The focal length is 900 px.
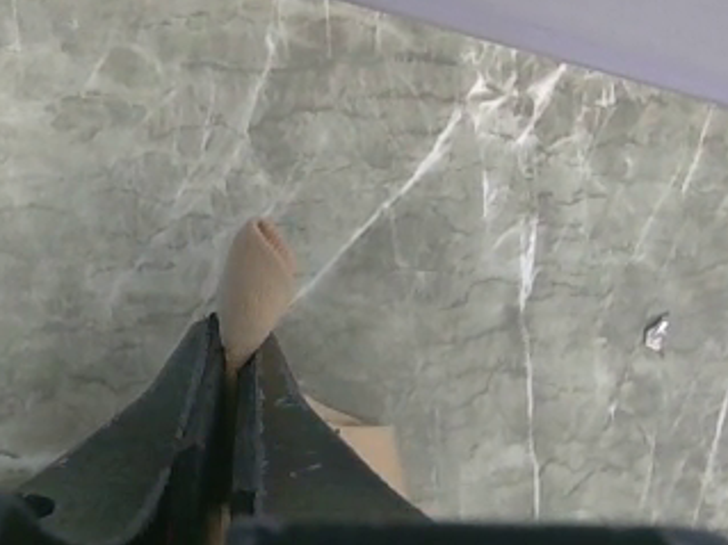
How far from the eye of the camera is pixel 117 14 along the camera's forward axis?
0.854 ft

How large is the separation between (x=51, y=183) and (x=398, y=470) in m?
0.143

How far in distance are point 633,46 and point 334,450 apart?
28.3 cm

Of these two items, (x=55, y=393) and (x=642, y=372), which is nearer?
(x=55, y=393)

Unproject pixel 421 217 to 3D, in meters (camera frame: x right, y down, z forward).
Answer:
(0.018, -0.018, 0.301)

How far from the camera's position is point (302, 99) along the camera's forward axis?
0.932 ft

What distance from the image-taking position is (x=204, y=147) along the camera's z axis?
27.1 centimetres

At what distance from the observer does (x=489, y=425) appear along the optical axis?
31.0 centimetres

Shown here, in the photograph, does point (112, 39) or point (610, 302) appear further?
point (610, 302)

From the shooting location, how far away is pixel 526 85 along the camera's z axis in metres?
0.318

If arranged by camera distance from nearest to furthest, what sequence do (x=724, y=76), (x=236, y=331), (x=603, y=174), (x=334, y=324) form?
(x=236, y=331) → (x=334, y=324) → (x=603, y=174) → (x=724, y=76)

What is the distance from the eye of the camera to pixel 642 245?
33.7 centimetres

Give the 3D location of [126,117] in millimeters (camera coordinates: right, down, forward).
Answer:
(-71, -47, 261)

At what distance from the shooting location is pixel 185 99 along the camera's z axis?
269 mm

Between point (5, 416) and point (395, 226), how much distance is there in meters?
0.135

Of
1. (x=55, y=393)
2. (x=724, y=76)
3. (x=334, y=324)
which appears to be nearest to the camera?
(x=55, y=393)

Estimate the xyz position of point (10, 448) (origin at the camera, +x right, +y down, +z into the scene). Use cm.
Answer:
(-10.1, 5.0, 24.7)

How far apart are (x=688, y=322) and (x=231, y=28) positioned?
19.9 cm

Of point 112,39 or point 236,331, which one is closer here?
point 236,331

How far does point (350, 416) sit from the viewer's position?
11.40 inches

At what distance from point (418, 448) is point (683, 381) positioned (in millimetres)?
111

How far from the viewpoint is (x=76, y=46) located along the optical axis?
0.837ft

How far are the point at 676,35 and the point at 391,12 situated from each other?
0.386 ft
